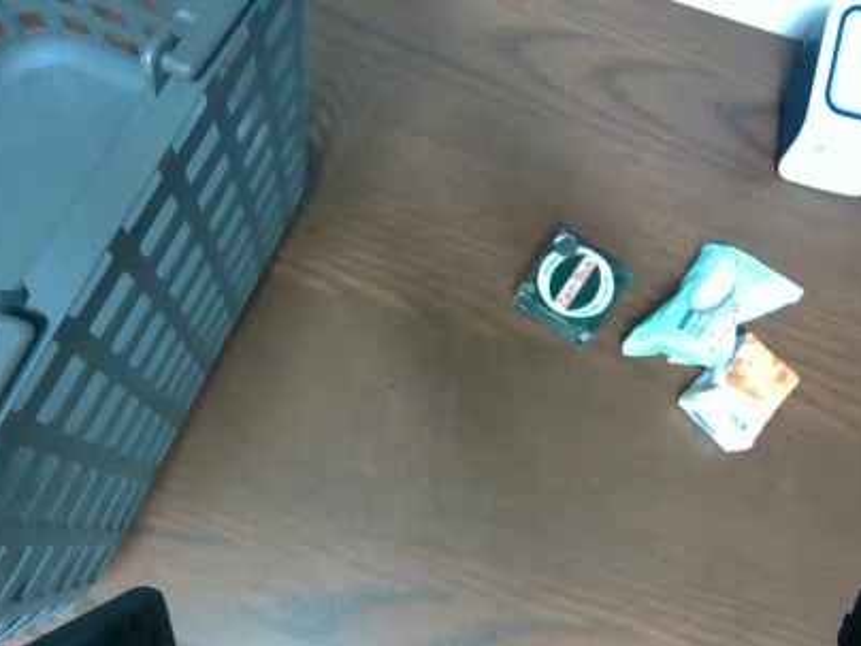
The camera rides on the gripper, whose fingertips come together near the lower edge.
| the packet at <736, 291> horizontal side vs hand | Right. |
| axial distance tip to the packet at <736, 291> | 0.403 m. |
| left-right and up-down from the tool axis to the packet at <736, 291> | 0.168 m right, then 0.085 m down. |
